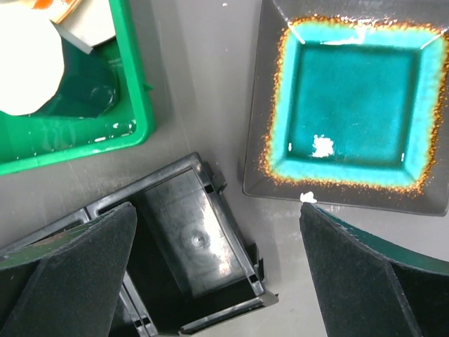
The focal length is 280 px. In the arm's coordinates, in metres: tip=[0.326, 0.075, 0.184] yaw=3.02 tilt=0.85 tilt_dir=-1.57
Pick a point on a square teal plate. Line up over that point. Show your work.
Square teal plate: pixel (348, 129)
Going straight down, the gripper lands at: (240, 183)
Offset right in the picture: about 0.115 m
Offset up in the picture: about 0.059 m
Picture right, in the arm's axes = (cos(yaw), sin(yaw)) = (cos(3.02), sin(3.02)) = (-0.993, 0.121)
Picture up, in the arm's axes = (-sin(yaw), cos(yaw)) = (-0.121, -0.993)
Move = offset right * picture right + offset up * picture up = 0.115 * (-0.993, 0.121) + 0.059 * (-0.121, -0.993) = (-0.121, -0.045) m
Target = tip + move = (0.326, 0.075) + (-0.121, -0.045) = (0.205, 0.030) m
Length of the move = sqrt((-0.121)^2 + (-0.045)^2) = 0.129 m
Already lined up (within 0.02 m)? 0.129 >= 0.02, so no
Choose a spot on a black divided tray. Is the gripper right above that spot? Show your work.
Black divided tray: pixel (193, 277)
Going straight down, the gripper lands at: (240, 183)
Offset right in the picture: about -0.055 m
Offset up in the picture: about -0.116 m
Picture right, in the arm's axes = (cos(yaw), sin(yaw)) = (cos(3.02), sin(3.02)) = (-0.993, 0.121)
Picture up, in the arm's axes = (-sin(yaw), cos(yaw)) = (-0.121, -0.993)
Move = offset right * picture right + offset up * picture up = -0.055 * (-0.993, 0.121) + (-0.116) * (-0.121, -0.993) = (0.069, 0.109) m
Target = tip + move = (0.326, 0.075) + (0.069, 0.109) = (0.395, 0.184) m
Length of the move = sqrt(0.069^2 + 0.109^2) = 0.129 m
Lined up (within 0.02 m)? 0.129 >= 0.02, so no
